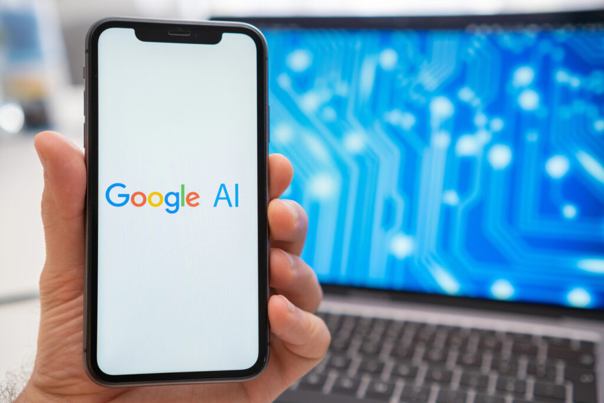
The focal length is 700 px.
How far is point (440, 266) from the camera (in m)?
0.393
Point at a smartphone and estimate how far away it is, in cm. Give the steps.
Pixel: (177, 202)
Edge pixels: (174, 21), (177, 381)
Apparent size = √((177 − 174)² + (381 − 21)²) = 360 px
Physical size ≈ 15.0 cm
Depth = focal length × physical size / apparent size = 700 × 15.0 / 360 = 29.2 cm
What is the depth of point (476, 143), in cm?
38.8
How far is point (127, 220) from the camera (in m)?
0.290
